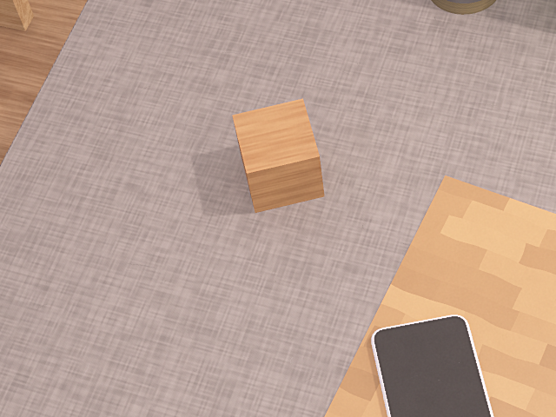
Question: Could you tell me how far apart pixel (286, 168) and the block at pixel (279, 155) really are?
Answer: 1.2 centimetres

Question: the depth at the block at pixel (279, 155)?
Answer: 97.2 centimetres

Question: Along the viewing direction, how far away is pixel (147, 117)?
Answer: 107.9 centimetres

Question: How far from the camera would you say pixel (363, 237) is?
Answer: 99.4 centimetres

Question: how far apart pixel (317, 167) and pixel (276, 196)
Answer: 4.6 centimetres

